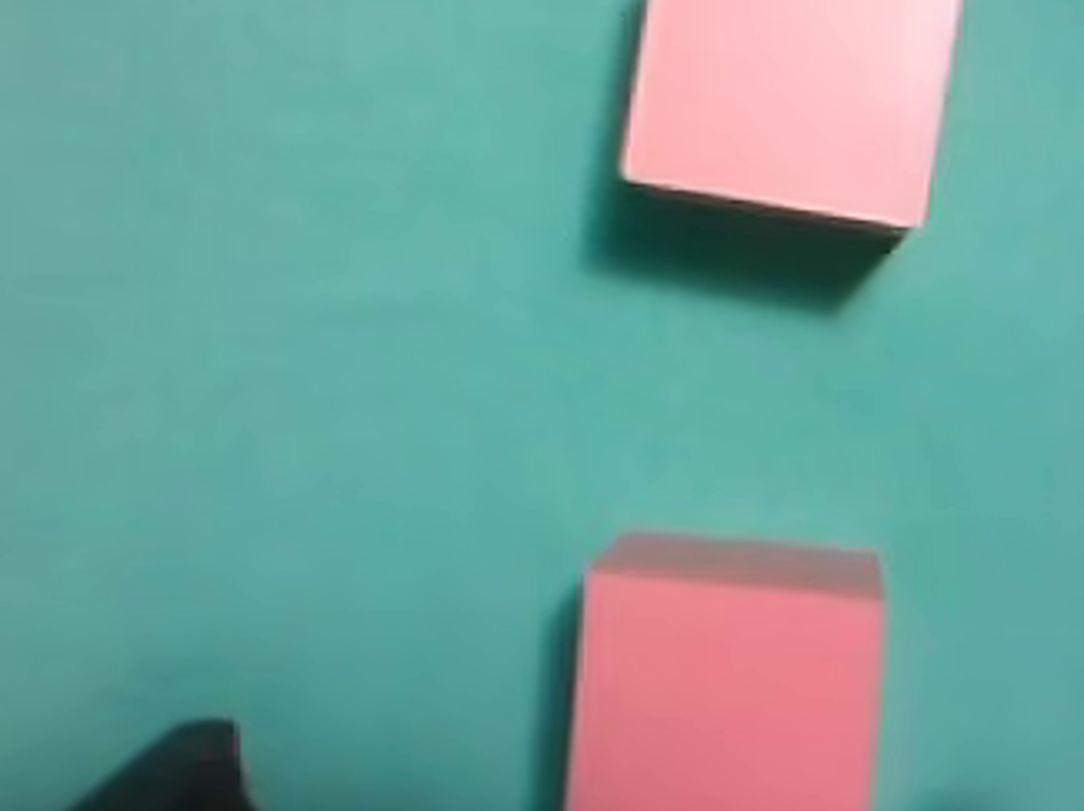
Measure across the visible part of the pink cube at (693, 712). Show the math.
Actual span ≈ 2.9 cm
Edges: (577, 702), (876, 729)
Apparent span = √((876 - 577)² + (729 - 702)²) = 300 px
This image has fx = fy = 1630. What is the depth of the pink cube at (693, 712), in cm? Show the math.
Distance from the camera = focal length × actual span / apparent span = 1630 × 2.9 / 300 = 15.8 cm
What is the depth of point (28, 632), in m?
0.194
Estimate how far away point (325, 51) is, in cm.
18.9
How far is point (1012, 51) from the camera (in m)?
0.183
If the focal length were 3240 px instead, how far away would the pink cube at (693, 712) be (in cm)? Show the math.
Distance from the camera = focal length × actual span / apparent span = 3240 × 2.9 / 300 = 31.3 cm
